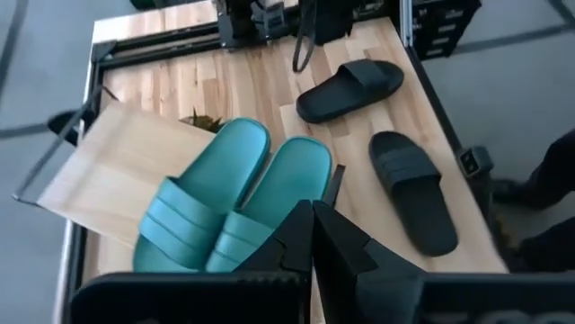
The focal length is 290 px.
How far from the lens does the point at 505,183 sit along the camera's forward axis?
1255 millimetres

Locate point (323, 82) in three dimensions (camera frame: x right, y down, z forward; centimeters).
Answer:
(7.4, -17.8, 63.0)

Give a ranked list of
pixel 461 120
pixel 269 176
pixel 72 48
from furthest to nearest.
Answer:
pixel 72 48, pixel 461 120, pixel 269 176

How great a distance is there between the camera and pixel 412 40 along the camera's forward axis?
68.5 centimetres

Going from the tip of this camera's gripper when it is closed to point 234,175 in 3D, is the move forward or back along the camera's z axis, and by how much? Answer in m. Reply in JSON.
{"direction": "forward", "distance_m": 0.277}

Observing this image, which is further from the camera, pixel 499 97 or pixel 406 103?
pixel 499 97

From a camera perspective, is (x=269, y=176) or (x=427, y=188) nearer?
(x=269, y=176)

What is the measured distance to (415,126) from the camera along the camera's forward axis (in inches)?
23.51

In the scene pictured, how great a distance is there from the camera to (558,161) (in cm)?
77.9

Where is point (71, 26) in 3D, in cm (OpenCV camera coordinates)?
(-155.7, -98.4, 205.3)

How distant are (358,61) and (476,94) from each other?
1.372 meters

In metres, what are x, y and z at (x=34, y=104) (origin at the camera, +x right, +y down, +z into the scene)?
(-1.577, -0.369, 1.779)

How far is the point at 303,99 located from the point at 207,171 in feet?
0.966

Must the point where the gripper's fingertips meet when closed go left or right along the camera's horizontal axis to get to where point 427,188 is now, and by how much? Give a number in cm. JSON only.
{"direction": "right", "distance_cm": 22.7}

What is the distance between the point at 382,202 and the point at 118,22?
815 millimetres

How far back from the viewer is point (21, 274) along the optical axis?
137.3cm

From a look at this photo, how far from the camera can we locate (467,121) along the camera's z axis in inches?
61.09

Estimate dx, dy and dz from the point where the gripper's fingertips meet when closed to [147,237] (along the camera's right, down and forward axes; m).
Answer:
(-0.178, 0.067, 0.233)

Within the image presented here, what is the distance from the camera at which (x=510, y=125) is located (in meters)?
1.526

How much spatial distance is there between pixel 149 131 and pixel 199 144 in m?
0.088

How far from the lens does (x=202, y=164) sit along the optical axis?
1.305 feet

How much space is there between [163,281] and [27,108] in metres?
2.391

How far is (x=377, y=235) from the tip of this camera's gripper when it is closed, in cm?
44.3

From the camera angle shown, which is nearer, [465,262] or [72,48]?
[465,262]

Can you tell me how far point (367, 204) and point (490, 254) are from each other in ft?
0.715

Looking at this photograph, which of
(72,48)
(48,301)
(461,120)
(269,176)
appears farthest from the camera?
(72,48)

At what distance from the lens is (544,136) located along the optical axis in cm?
149.0
